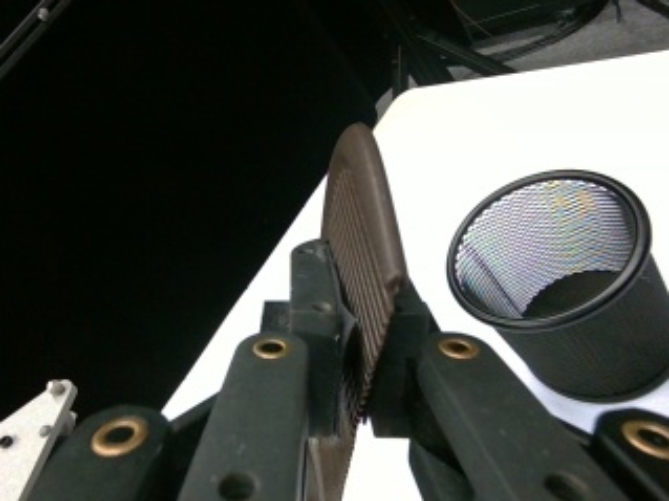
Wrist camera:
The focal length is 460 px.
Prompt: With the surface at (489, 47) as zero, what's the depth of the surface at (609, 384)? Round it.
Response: -1.4 meters

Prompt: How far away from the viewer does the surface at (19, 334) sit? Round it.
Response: 1.0 meters

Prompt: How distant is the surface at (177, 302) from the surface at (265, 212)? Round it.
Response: 0.4 meters

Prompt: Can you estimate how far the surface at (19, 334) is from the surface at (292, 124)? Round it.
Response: 0.9 meters

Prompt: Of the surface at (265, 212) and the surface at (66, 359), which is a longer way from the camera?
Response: the surface at (265, 212)

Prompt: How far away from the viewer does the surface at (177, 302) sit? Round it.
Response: 1.2 meters

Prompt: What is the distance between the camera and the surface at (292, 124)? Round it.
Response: 1.4 meters

